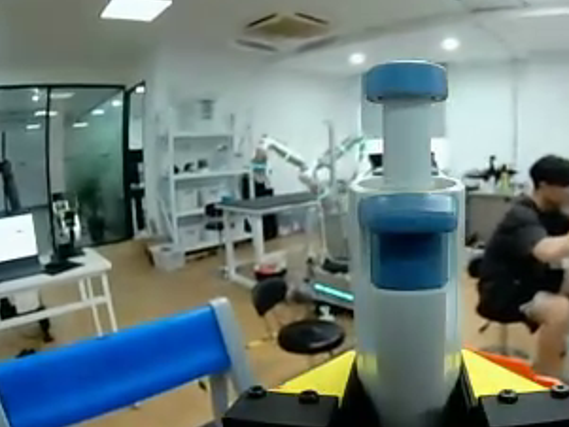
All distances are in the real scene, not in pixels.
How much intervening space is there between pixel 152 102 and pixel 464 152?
168.24 inches

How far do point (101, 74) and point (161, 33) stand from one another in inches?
67.41

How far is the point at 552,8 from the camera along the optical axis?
265.6cm

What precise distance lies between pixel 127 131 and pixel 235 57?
6.540 feet

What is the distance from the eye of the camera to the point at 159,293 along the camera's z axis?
3540 mm

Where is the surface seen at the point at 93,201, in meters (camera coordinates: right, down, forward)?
(-2.885, -0.158, 5.505)

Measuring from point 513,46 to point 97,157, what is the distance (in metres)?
5.863

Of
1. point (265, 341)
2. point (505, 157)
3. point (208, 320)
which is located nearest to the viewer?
point (208, 320)

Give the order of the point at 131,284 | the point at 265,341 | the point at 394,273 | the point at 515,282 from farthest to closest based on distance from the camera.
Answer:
the point at 131,284 > the point at 265,341 > the point at 515,282 > the point at 394,273

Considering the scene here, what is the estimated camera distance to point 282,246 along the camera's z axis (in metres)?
5.068

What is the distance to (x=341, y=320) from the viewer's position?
9.083 feet

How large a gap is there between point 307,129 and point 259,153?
3.084 m

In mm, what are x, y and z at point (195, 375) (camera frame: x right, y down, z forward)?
(-102, 166, 395)

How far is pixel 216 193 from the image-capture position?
5.166 m

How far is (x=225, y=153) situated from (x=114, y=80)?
2223 mm

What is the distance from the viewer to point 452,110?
207.01 inches

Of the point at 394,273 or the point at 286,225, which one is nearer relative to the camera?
the point at 394,273

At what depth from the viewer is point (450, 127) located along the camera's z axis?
5315 millimetres

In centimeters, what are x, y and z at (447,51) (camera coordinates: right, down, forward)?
(200.5, -212.4, 459.3)

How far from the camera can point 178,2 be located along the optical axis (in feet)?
10.931

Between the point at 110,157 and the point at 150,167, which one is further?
the point at 110,157

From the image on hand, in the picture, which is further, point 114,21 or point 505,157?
point 505,157

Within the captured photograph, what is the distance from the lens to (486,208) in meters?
3.670
